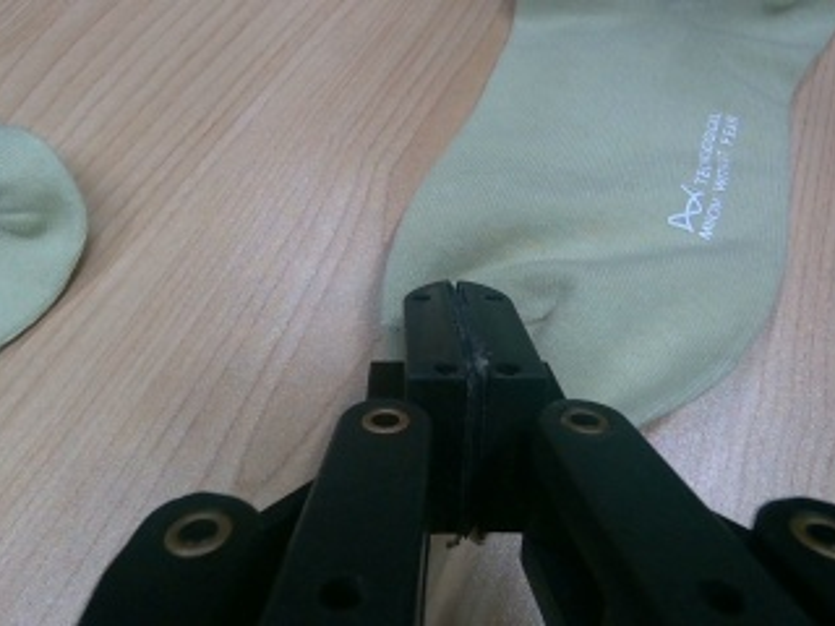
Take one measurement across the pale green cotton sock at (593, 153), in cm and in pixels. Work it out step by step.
Actual size ≈ 7.9 cm
Endpoints: (478, 108), (786, 229)
Apparent size = sqrt((786 - 478)^2 + (229 - 108)^2) = 331 px
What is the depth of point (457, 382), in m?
0.075
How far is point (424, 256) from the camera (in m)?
0.110
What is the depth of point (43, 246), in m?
0.124
